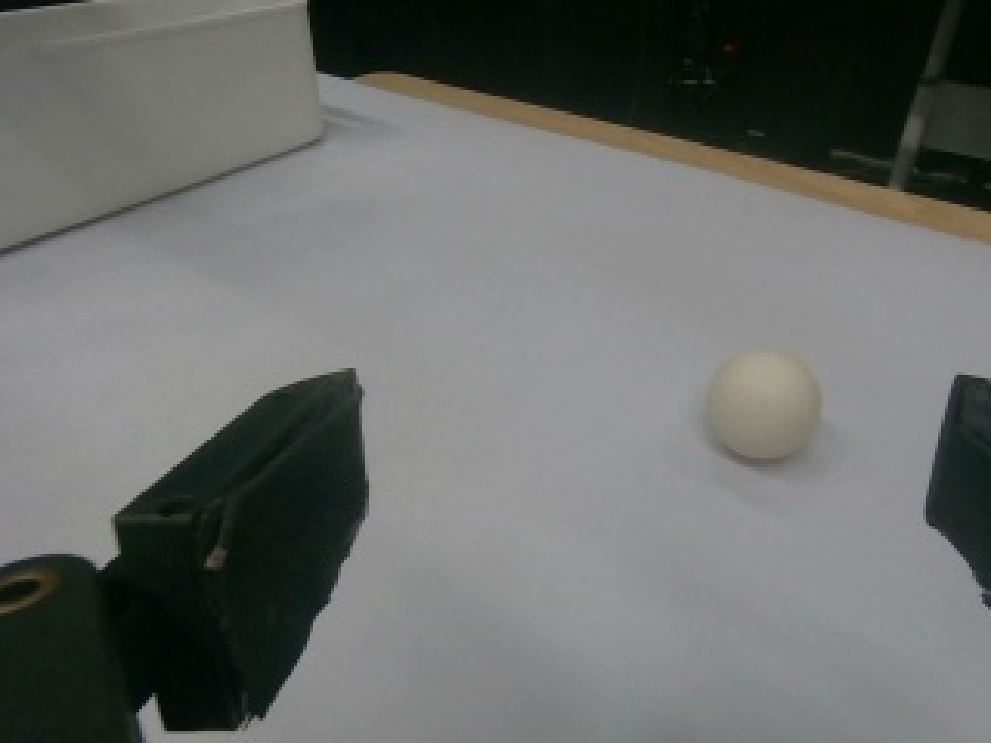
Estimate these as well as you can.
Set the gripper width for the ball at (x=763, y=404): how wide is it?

Roughly 3.9 cm.

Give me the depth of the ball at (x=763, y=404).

Roughly 22.7 cm.

